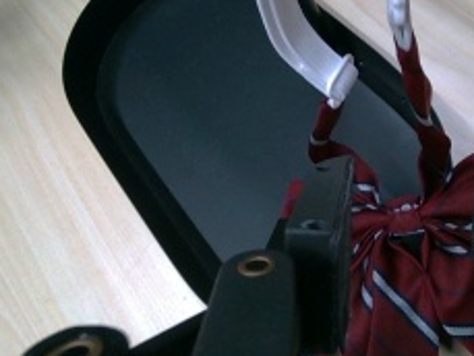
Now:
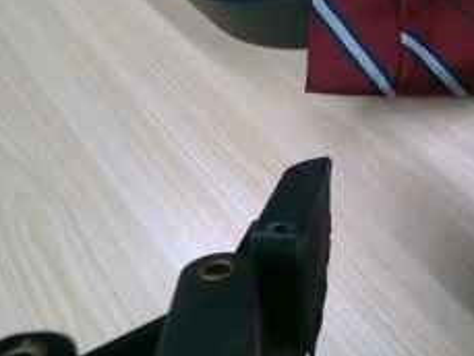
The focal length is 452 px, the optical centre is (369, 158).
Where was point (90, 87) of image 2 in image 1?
[107, 324]
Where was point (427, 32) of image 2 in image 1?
out of view
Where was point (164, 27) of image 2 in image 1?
[174, 280]
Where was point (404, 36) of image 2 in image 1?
out of view
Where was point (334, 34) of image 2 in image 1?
out of view
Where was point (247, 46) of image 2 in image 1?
hidden
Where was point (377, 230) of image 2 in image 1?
out of view
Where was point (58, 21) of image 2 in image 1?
[80, 245]
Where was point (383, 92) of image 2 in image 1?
out of view
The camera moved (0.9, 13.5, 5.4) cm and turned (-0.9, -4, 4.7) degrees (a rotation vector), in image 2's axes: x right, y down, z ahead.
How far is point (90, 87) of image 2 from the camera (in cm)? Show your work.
In image 1: (107, 324)
Lens distortion: small
With the camera's turn undone = (107, 324) rotated by (0.9, 4, -4.7) degrees = (162, 329)
Shift in y = 329 − 87 = 242 px
Pixels from centre = 329 − 158 = 171 px
Depth = (focal length × move down − pixels from centre × move ahead) ÷ shift = (452 × 13.5 − 171 × 5.4) ÷ 242 = (6102 − 923.4) ÷ 242 = 5178.6 ÷ 242 = 21.4 cm
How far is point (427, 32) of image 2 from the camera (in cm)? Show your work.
In image 1: out of view, so can't triangulate
Estimated depth ≈ 14.3 cm
